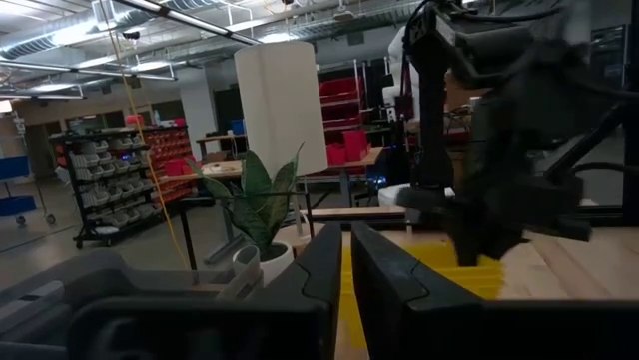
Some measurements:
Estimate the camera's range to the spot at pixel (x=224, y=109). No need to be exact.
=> approx. 4.7 metres
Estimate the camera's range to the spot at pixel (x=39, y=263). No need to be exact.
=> approx. 3.0 metres
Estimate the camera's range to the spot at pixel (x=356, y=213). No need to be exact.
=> approx. 0.9 metres
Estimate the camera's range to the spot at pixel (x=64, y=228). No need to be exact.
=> approx. 4.1 metres
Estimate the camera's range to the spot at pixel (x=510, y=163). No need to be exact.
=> approx. 0.3 metres
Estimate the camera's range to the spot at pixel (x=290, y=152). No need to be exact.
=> approx. 0.6 metres
